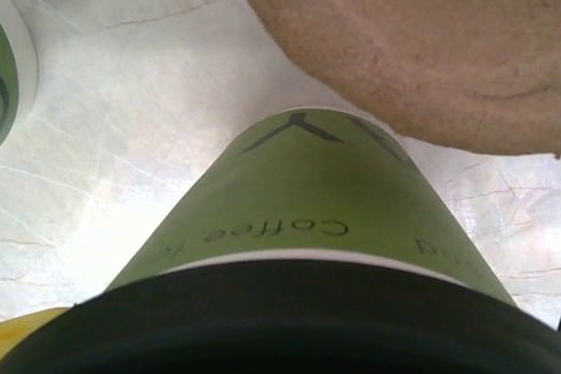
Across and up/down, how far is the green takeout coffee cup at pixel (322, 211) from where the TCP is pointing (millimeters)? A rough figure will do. Left 0 millimetres, up 31 millimetres.
